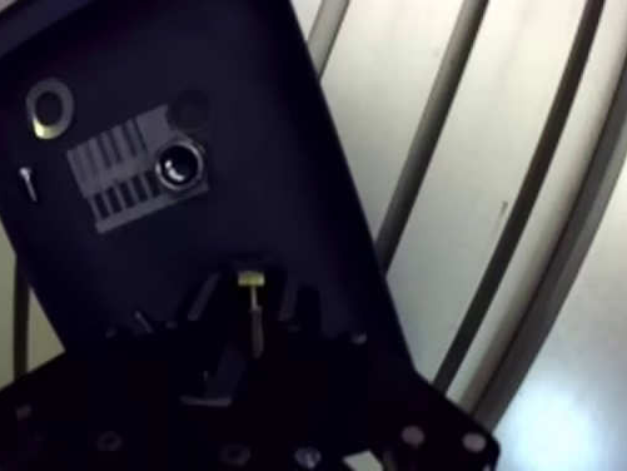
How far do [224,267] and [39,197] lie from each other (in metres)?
0.084

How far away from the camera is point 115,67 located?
0.532 feet

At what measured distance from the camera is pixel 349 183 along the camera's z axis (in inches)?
5.96

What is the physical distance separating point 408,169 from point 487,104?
0.041 meters

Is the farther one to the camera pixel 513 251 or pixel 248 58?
pixel 513 251

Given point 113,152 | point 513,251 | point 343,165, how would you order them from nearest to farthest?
point 343,165, point 113,152, point 513,251

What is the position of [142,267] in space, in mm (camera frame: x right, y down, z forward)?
(-69, 12, 184)

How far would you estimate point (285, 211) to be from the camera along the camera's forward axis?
18.0 cm

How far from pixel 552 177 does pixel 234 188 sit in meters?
0.130

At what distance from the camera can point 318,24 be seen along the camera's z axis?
16.8 centimetres

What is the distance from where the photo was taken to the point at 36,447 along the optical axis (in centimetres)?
8.8

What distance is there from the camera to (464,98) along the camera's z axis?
0.568 feet

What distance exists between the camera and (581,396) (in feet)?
0.659

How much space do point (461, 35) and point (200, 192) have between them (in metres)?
0.117

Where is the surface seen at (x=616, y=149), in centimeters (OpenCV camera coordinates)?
(12.5, -3.7, 16.9)

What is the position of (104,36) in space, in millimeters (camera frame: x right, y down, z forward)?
(-80, -75, 159)

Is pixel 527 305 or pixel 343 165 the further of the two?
pixel 527 305

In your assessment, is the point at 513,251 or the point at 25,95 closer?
the point at 25,95

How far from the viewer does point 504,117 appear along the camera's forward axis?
17.5 centimetres

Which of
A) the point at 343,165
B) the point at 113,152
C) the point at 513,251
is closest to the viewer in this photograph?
the point at 343,165

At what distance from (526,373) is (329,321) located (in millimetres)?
94

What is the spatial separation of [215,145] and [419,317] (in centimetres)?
10.9

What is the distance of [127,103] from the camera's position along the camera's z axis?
166mm
